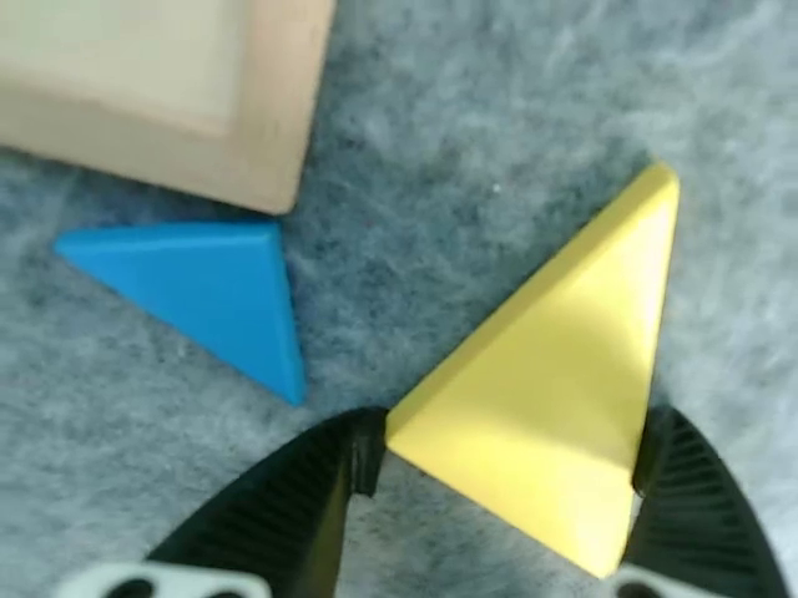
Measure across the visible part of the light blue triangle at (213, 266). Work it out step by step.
True size: about 2.1 cm
Edges: (175, 327), (242, 222)
Apparent size = sqrt((242 - 175)^2 + (327 - 222)^2) = 125 px
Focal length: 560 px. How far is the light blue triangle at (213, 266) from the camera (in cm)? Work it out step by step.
Depth = focal length * true size / apparent size = 560 * 2.1 / 125 = 9.4 cm
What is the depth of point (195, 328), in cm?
9.4
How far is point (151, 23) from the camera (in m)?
0.072
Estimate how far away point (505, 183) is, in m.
0.089
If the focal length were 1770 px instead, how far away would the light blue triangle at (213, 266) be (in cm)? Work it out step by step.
Depth = focal length * true size / apparent size = 1770 * 2.1 / 125 = 29.7 cm
